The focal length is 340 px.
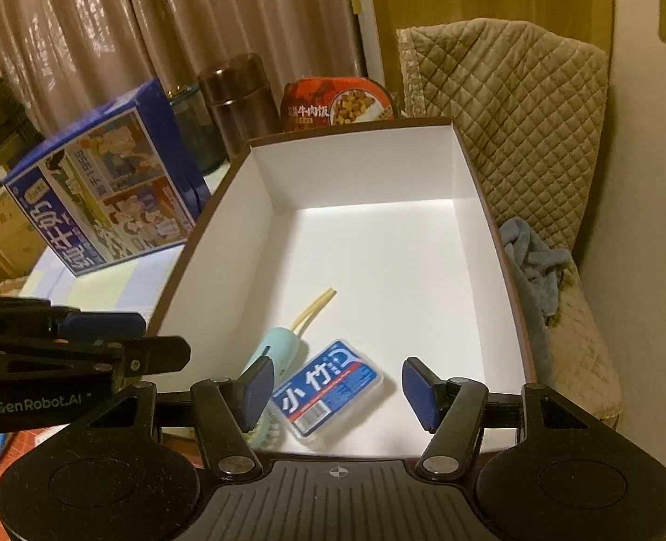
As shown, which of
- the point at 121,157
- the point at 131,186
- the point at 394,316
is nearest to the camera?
the point at 394,316

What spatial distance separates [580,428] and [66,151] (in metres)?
0.520

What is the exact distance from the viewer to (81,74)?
116.8 centimetres

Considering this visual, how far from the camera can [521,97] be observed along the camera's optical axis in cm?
50.5

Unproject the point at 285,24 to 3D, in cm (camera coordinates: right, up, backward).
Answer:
(-18.4, 94.7, -109.6)

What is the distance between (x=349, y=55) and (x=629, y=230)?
1.185m

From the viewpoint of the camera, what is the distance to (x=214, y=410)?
0.078 meters

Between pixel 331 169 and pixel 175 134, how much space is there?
0.223 meters

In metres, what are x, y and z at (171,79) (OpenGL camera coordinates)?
(-0.686, 0.814, -1.211)

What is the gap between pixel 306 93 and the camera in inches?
20.35

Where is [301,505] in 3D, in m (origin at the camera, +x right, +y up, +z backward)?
(-0.005, -0.038, -0.047)

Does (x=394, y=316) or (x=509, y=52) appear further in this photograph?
(x=509, y=52)

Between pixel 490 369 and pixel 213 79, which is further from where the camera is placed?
pixel 213 79

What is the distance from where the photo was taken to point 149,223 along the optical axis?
1.449ft

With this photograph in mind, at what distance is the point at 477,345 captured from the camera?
0.288 m

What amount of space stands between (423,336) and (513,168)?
0.473m

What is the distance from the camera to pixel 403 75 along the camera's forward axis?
0.525m

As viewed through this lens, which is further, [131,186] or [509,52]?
[509,52]

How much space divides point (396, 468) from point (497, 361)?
0.642ft

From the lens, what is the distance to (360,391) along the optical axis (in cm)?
25.3

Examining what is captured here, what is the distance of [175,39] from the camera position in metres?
1.117

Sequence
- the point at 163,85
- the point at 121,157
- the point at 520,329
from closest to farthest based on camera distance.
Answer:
the point at 520,329 < the point at 121,157 < the point at 163,85

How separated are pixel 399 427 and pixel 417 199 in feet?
0.934
